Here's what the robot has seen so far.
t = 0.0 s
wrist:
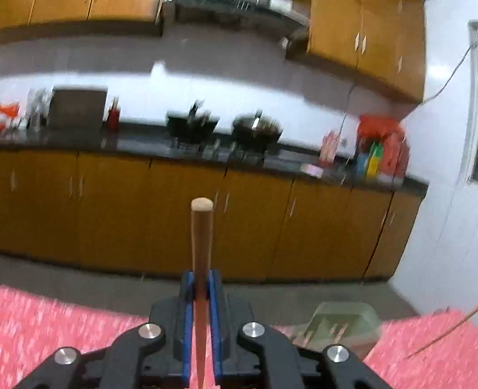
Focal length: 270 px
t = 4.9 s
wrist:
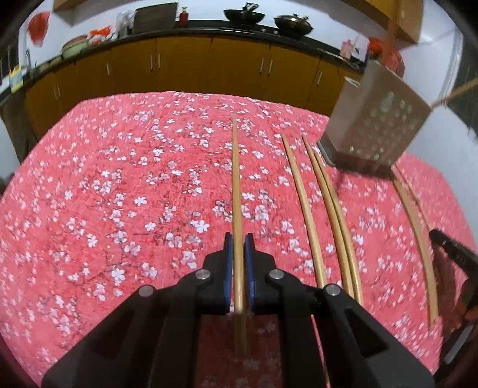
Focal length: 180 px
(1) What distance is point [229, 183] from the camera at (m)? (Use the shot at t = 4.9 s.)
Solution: 0.17m
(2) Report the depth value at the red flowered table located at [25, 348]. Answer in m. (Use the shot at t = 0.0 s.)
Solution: 0.26m
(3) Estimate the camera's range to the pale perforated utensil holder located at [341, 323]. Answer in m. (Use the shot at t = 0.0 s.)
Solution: 0.33m
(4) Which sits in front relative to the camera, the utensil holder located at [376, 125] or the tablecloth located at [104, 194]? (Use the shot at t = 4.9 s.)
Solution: The tablecloth
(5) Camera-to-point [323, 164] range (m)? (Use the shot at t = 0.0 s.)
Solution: 1.88m
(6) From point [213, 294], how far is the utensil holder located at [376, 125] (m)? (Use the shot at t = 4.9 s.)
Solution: 0.23m
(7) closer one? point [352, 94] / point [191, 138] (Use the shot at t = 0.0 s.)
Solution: Point [191, 138]
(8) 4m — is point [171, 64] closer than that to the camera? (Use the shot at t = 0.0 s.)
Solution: Yes
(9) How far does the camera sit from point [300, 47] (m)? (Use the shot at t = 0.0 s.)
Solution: 1.60m
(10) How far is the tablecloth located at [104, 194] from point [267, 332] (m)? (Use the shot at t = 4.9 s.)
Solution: 0.17m
